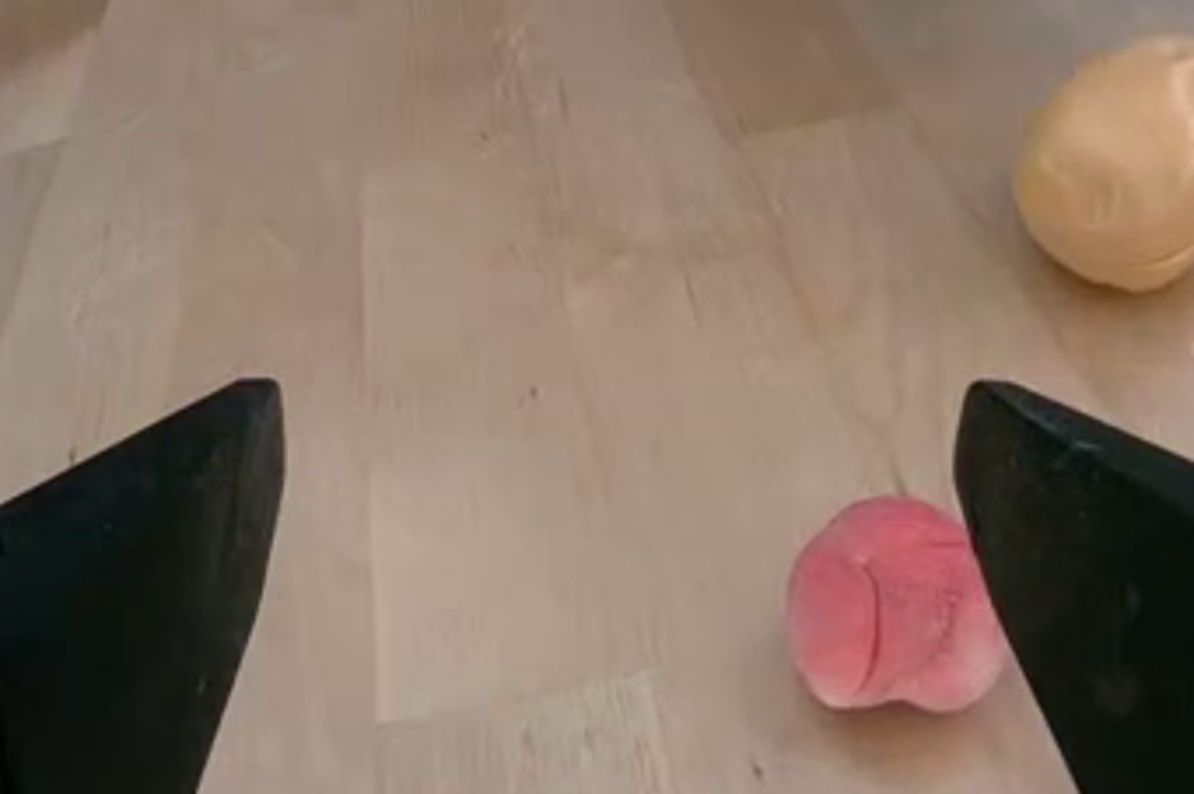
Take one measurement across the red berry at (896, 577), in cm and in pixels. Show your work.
Physical size ≈ 3.0 cm
Endpoints: (896, 498), (896, 704)
Size in the image = 704 − 498 = 206 px
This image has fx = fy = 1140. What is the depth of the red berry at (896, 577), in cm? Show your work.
Distance = focal length × physical size / size in the image = 1140 × 3.0 / 206 = 16.6 cm
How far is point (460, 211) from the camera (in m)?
0.287
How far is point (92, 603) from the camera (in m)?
0.070
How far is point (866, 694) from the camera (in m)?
0.167
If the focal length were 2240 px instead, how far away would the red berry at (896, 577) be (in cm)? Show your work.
Distance = focal length × physical size / size in the image = 2240 × 3.0 / 206 = 32.6 cm
